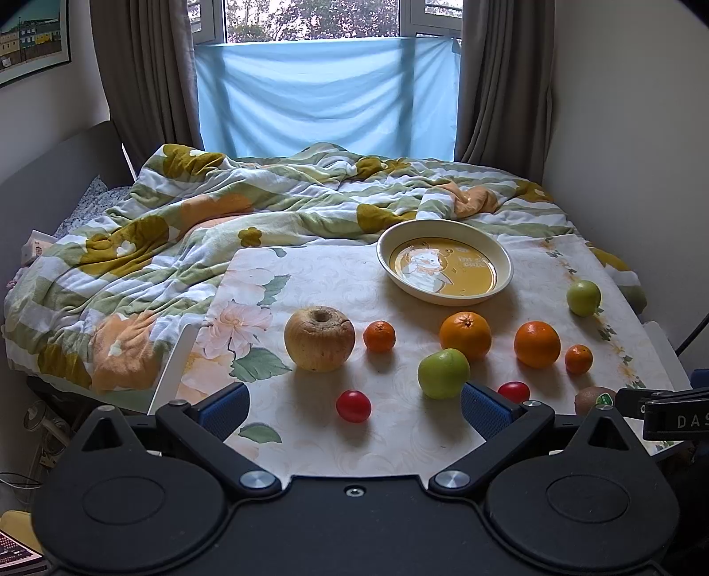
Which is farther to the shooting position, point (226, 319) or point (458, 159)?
point (458, 159)

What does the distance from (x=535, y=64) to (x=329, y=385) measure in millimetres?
1610

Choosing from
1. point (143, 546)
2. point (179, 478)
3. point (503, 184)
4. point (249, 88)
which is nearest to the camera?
point (143, 546)

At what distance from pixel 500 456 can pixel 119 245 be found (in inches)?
42.88

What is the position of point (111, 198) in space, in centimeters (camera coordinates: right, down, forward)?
(-98.0, -44.6, 101.1)

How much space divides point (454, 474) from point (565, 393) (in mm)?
338

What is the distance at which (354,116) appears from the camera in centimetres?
141.8

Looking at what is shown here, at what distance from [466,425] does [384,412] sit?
0.083 m

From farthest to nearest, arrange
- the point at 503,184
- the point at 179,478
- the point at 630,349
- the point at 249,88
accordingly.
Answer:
the point at 249,88 → the point at 503,184 → the point at 630,349 → the point at 179,478

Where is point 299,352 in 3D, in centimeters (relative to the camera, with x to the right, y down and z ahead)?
(-5.3, 4.2, 31.4)

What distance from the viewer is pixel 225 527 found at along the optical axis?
47 millimetres

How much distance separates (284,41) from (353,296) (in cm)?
145.9

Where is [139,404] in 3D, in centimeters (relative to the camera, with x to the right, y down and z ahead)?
(-49.2, 21.8, 61.7)

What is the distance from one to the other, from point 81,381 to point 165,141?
1182 millimetres

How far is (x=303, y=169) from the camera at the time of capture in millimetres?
1123

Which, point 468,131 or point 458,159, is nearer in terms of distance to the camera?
point 468,131

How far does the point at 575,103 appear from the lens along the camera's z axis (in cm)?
92.6

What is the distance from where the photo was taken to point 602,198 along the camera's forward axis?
91.3 cm

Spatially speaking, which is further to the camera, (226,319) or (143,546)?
(226,319)

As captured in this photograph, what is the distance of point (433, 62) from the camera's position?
1.224 m

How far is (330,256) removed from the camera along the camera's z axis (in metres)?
0.503

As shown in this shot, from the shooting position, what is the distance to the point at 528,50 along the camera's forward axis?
973 millimetres

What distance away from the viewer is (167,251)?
0.875m
